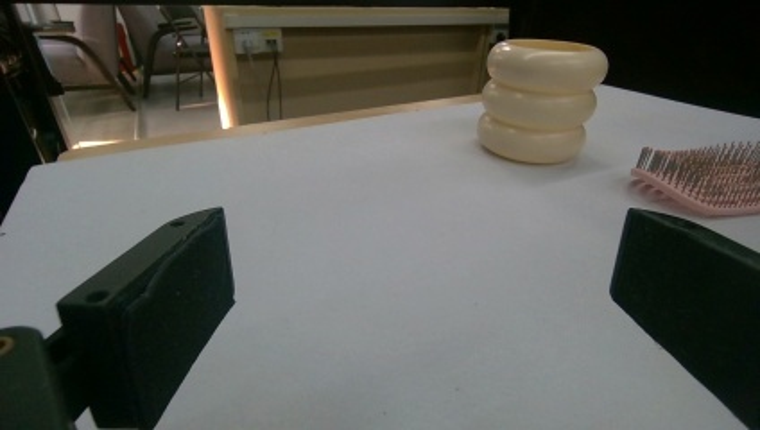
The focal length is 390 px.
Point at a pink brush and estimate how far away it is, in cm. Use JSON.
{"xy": [705, 176], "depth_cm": 30.6}
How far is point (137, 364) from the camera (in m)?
0.060
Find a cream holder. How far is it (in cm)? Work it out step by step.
Position in the image: (547, 72)
Edge pixels: (482, 91), (594, 109)
Span in the image = sqrt((594 - 482)^2 + (109 - 91)^2) = 113 px
Real span ≈ 9.9 cm
Depth = focal length * real span / span in the image = 390 * 9.9 / 113 = 34.2 cm
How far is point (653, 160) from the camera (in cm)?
31.0
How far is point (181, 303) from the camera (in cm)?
7.1
